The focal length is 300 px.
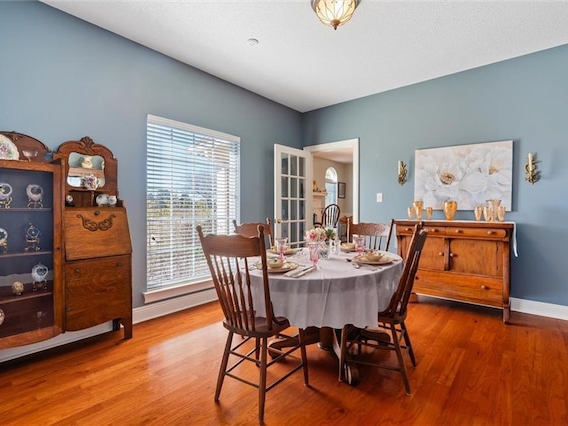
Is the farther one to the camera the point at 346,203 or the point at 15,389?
the point at 346,203

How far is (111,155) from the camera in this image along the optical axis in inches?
111

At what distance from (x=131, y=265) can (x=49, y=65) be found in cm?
173

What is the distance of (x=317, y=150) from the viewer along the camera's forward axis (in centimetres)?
487

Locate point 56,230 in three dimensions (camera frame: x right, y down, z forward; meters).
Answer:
(-1.65, 0.13, 2.30)

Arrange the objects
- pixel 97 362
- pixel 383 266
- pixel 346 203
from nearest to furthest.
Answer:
pixel 383 266, pixel 97 362, pixel 346 203

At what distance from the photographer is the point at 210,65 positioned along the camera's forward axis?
3435 millimetres

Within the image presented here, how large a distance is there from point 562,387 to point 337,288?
154 centimetres

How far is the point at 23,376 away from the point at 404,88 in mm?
4628

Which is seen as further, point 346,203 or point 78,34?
point 346,203

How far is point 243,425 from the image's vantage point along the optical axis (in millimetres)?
1555

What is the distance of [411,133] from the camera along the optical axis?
12.7 feet

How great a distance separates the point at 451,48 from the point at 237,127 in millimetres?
2552

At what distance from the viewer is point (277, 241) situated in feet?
7.31

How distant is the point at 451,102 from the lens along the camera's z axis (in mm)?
3545

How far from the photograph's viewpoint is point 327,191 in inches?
331

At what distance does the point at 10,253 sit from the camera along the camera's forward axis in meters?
2.18

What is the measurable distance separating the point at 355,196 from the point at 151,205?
269 cm

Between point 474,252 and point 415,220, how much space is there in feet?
2.22

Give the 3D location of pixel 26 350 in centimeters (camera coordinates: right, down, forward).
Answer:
(-189, 101, 234)

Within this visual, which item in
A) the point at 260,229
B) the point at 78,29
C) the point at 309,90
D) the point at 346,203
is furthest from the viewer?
the point at 346,203

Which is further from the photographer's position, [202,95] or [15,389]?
[202,95]

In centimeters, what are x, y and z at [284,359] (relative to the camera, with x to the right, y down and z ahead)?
(1, 107, 222)
